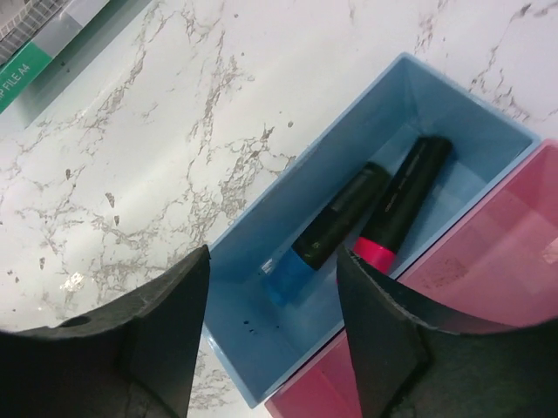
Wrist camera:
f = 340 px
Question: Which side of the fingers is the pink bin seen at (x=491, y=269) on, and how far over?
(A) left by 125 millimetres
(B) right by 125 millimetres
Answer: (B) right by 125 millimetres

